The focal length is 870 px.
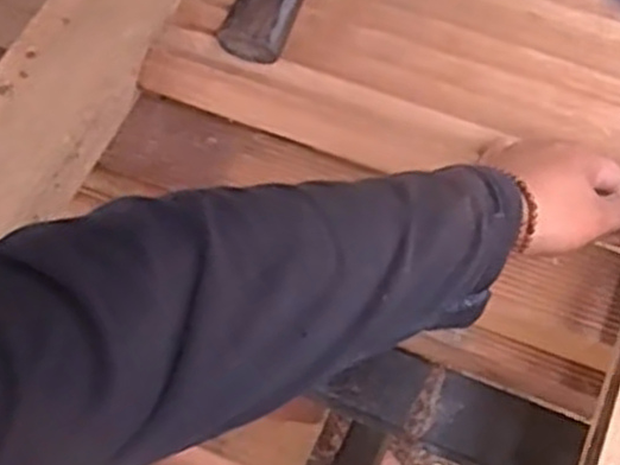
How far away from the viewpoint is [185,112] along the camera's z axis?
2.111 ft

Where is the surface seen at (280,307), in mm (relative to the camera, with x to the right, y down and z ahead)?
(-11, 30, 353)

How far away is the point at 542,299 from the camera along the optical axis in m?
0.55

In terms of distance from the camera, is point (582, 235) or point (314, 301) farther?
point (582, 235)

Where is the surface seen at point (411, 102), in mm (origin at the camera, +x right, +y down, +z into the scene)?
(73, -93, 619)

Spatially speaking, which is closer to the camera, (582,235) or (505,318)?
(582,235)

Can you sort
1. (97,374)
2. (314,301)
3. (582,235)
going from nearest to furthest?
(97,374), (314,301), (582,235)

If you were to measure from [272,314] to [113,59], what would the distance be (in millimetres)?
346

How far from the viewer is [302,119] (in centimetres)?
62.6

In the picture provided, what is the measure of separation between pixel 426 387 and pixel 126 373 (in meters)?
0.37

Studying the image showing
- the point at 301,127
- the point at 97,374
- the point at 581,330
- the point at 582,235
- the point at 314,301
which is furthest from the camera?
the point at 301,127

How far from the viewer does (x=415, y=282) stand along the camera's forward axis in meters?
0.41

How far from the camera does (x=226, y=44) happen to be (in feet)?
2.06

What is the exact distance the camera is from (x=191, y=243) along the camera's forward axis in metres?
0.33

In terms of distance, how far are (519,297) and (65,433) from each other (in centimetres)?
35.1

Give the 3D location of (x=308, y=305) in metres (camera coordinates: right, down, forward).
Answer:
(0.000, 0.030, 0.361)

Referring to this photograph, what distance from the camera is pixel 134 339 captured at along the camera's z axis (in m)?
0.29

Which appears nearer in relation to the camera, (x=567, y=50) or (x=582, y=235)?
(x=582, y=235)

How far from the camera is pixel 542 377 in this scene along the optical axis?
23.05 inches

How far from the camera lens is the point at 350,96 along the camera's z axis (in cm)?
62.7

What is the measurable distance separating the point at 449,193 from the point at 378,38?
244 millimetres

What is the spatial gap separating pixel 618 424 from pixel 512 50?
0.29m
